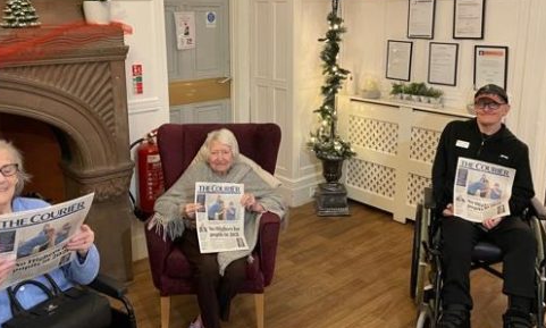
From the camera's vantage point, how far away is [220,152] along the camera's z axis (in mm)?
2753

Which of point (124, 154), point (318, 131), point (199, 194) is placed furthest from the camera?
point (318, 131)

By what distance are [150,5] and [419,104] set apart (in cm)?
194

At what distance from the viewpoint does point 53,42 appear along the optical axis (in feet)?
9.44

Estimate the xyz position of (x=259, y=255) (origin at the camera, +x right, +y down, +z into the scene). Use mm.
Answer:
(-64, 433, 2754)

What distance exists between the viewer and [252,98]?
4.89 m

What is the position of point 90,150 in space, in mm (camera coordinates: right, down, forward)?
(-970, -72, 3112)

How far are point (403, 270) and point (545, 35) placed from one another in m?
1.64

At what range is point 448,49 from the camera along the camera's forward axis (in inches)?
160

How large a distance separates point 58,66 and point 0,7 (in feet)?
1.39

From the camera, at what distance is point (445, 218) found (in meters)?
2.85

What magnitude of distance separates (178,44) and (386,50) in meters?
1.56

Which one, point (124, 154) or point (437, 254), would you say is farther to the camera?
point (124, 154)

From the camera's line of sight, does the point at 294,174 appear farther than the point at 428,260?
Yes

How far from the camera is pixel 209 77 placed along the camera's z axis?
4674 mm

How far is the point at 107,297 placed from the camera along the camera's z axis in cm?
208

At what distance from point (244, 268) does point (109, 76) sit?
127 cm

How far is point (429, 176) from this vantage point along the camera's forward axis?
4108 mm

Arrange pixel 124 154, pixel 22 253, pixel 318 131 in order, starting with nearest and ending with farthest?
pixel 22 253 → pixel 124 154 → pixel 318 131

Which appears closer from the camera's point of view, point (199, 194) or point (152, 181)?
point (199, 194)

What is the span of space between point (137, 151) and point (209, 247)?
123 centimetres

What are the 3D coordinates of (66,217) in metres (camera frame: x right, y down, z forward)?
(-0.66, 0.17, 1.87)

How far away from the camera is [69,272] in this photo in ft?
6.86
